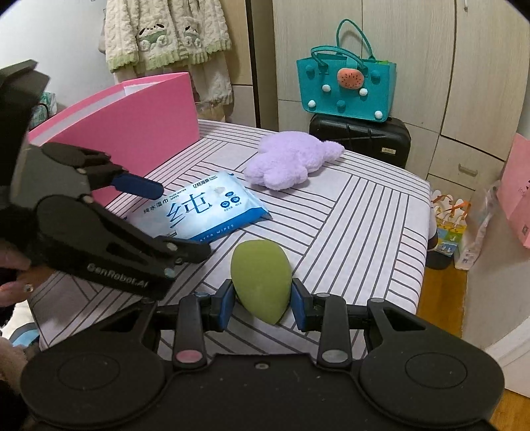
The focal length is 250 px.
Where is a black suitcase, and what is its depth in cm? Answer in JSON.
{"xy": [385, 141], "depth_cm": 65.8}
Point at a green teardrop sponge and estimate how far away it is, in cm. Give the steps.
Position in the image: (260, 268)
Edge pixels: (261, 239), (261, 319)
Span in pixels = 319 - 239 = 80 px
Actual span ≈ 4.8 cm
Distance = focal length * actual span / span in pixels = 250 * 4.8 / 80 = 15.0 cm
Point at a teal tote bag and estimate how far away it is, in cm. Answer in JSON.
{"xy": [339, 83], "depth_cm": 60.6}
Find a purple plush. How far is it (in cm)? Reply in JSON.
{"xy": [282, 163], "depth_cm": 23.0}
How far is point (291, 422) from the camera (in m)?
0.040
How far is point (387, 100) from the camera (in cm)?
59.4
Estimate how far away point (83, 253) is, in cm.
9.2
